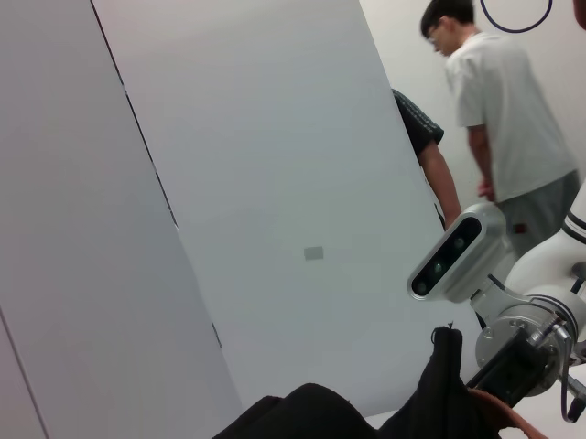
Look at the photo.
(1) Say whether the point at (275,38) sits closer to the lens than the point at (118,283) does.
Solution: no
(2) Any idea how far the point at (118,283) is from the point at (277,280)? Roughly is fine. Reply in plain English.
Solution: About 27 cm.
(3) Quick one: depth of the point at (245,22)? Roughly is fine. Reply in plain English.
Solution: It's roughly 89 cm from the lens.
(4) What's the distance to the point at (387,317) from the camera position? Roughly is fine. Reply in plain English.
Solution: I'd say 88 cm.
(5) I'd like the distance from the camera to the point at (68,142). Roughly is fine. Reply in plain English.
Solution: Roughly 74 cm from the viewpoint.
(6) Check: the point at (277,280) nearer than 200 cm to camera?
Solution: yes
